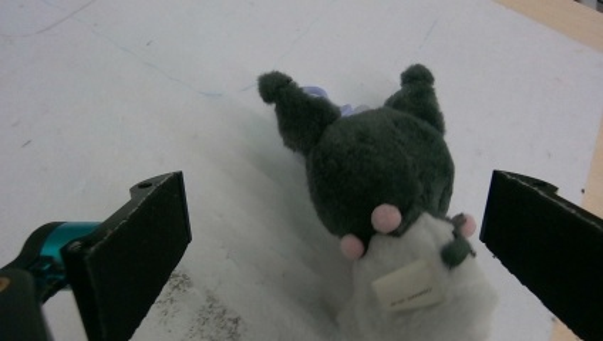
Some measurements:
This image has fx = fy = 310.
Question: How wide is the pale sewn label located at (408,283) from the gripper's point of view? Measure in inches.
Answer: 0.5 inches or so.

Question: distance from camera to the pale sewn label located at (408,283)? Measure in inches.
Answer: 4.0 inches.

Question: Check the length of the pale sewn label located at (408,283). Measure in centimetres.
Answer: 2.1 centimetres or so.

